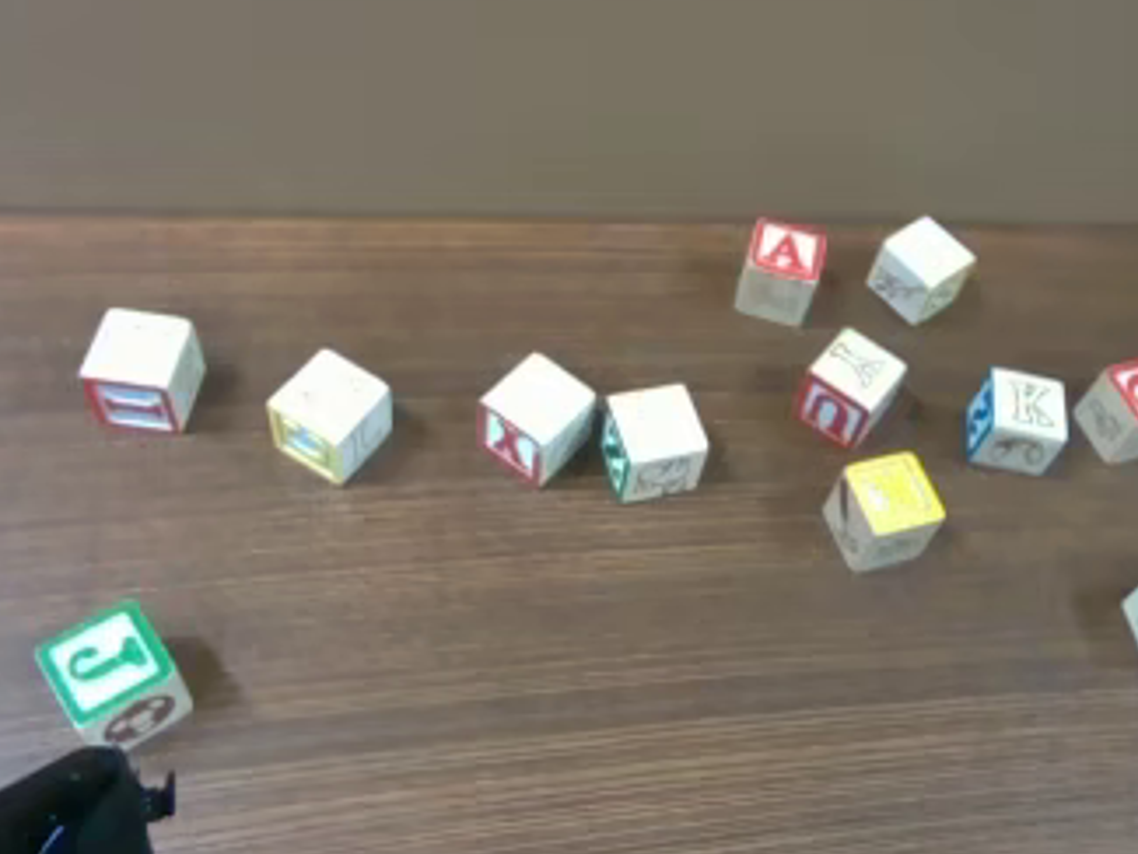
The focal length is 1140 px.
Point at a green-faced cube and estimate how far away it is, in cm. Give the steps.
Position in the image: (110, 673)
Endpoints: (82, 619), (146, 736)
Apparent size = sqrt((146 - 82)^2 + (736 - 619)^2) = 133 px
Physical size: about 3.9 cm
Distance = focal length * physical size / apparent size = 1140 * 3.9 / 133 = 33.4 cm
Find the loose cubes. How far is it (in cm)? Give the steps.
Position in the image: (887, 505)
Endpoints: (859, 464), (908, 561)
Apparent size = sqrt((908 - 859)^2 + (561 - 464)^2) = 109 px
Physical size: about 4.1 cm
Distance = focal length * physical size / apparent size = 1140 * 4.1 / 109 = 42.9 cm
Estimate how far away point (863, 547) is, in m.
0.411
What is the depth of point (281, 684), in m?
0.362
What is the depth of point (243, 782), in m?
0.343
